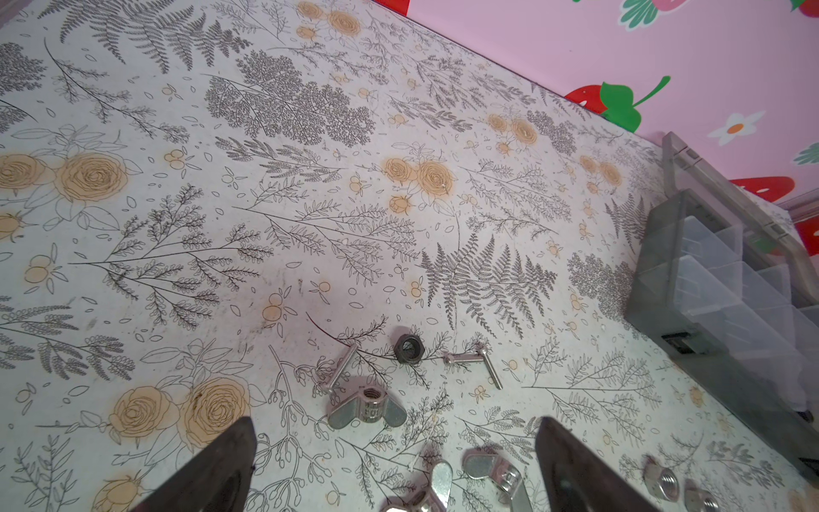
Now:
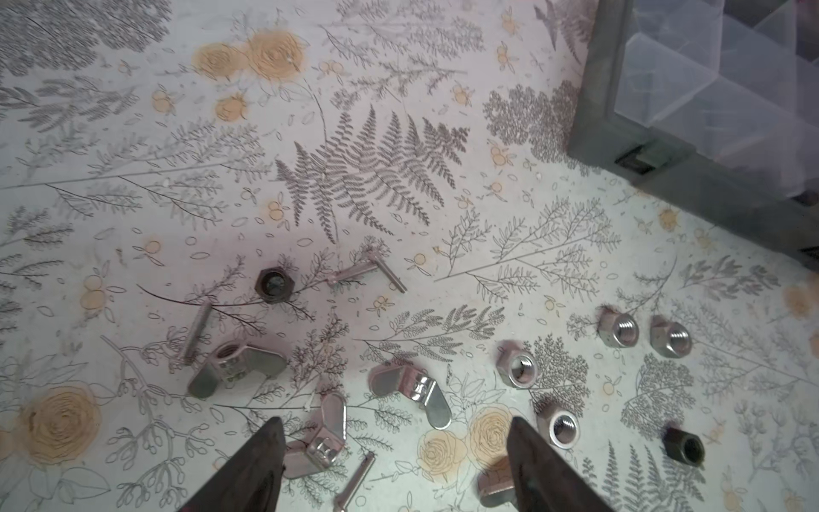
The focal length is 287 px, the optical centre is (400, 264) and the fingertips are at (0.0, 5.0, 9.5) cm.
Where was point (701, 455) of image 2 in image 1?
out of view
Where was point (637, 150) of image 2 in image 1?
[683, 335]
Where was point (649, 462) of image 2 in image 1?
out of view
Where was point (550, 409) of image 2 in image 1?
out of view
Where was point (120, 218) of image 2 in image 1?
[308, 257]
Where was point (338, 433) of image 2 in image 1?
[443, 502]
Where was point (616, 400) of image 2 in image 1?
out of view
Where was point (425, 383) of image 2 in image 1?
[515, 477]
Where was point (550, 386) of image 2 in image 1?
out of view
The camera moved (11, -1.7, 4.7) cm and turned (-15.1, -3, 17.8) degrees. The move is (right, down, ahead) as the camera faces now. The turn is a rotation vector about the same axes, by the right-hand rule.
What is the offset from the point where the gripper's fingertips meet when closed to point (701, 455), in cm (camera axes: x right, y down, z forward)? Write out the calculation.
Match in image 1: out of view, so can't triangulate
Depth by eye ≈ 20.6 cm
Right of the camera ≈ 21.8 cm
Down from the camera ≈ 12.8 cm
From the fingertips = (right, down, depth) − fingertips = (21.8, 12.8, 20.6) − (0.0, 5.0, 9.5) = (21.8, 7.8, 11.1) cm
Between the fingers? no
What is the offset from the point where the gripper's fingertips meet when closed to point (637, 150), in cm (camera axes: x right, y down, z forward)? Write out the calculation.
Match in image 1: (683, 335)
Lens distortion: small
Corrected for the turn = (683, 335) rotated by (15.1, 3, -17.8) degrees = (714, 163)
Parallax in x = 714 − 637 = 77 px
Pixels from centre = 714 − 400 = 314 px
Depth = (focal length × move right − pixels from centre × move ahead) ÷ parallax = (287 × 11 − 314 × 4.7) ÷ 77 = (3157 − 1475.8) ÷ 77 = 1681.2 ÷ 77 = 21.8 cm
Right of the camera ≈ 18.0 cm
Down from the camera ≈ -8.2 cm
From the fingertips = (right, down, depth) − fingertips = (18.0, -8.2, 21.8) − (0.0, 5.0, 9.5) = (18.0, -13.2, 12.3) cm
Between the fingers? no
